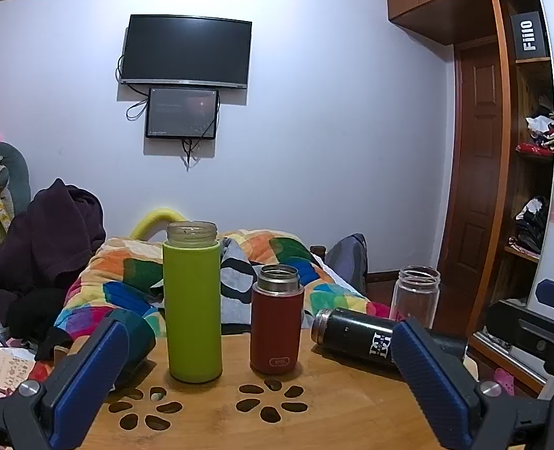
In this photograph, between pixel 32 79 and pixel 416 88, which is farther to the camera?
pixel 416 88

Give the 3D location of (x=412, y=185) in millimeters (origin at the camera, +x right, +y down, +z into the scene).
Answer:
(1079, -313, 2347)

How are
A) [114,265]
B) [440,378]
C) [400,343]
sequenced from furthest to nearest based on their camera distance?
[114,265], [400,343], [440,378]

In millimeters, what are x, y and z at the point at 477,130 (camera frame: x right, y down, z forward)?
(1588, -750, 2058)

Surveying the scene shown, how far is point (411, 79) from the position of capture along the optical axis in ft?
7.079

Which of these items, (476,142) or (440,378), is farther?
(476,142)

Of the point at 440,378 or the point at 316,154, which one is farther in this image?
the point at 316,154

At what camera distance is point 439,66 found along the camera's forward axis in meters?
2.223

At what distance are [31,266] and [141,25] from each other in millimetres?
1467

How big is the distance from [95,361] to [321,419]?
0.273 metres

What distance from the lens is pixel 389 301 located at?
2.031 m

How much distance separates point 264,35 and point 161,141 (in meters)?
0.935

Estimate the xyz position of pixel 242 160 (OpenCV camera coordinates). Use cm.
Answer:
(-21.1, -39.2, 189.2)

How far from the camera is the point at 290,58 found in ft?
6.030

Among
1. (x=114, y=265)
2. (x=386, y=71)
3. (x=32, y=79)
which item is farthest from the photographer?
(x=386, y=71)

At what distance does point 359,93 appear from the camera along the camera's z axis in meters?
2.039

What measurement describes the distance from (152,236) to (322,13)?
6.155 feet

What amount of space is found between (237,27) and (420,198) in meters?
1.864

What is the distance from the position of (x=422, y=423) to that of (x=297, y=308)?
0.649 ft

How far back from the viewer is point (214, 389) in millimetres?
318

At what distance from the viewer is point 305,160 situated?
2021mm

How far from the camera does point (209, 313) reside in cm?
32.5

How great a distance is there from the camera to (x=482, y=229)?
2.059m
